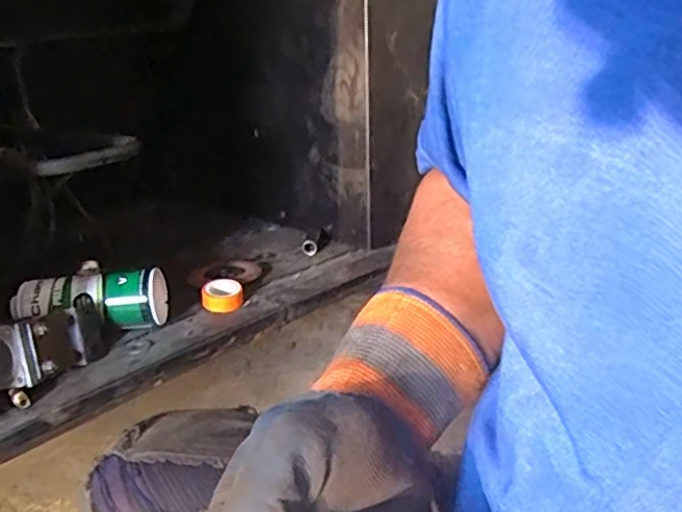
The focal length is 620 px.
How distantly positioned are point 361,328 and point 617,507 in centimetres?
13.3

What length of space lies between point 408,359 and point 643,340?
0.11m

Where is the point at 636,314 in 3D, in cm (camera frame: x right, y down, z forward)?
(8.9, 1.9, 21.3)

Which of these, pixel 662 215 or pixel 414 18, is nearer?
pixel 662 215

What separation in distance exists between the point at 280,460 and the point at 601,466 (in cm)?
11.0

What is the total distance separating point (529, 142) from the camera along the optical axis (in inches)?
9.55

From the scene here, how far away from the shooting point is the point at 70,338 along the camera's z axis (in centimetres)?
59.3

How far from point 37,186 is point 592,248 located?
0.90 metres

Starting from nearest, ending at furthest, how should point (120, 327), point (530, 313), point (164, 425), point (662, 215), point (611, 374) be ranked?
1. point (662, 215)
2. point (611, 374)
3. point (530, 313)
4. point (164, 425)
5. point (120, 327)

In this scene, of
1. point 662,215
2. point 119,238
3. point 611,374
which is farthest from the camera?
point 119,238

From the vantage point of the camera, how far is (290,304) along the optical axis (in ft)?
2.41

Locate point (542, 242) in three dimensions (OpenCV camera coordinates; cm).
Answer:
(7.0, -0.4, 24.5)

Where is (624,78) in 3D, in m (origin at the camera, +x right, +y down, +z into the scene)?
(0.079, -0.050, 0.202)

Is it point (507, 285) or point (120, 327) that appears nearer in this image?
point (507, 285)

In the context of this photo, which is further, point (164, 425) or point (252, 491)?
point (164, 425)

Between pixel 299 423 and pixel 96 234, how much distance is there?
917 mm

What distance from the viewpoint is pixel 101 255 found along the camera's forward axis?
107.2 centimetres

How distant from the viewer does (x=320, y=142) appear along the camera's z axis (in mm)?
891

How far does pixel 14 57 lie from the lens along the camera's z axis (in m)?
0.79

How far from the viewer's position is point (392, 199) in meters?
0.87

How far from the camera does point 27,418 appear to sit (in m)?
0.52

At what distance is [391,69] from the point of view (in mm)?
808

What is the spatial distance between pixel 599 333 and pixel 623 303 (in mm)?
15
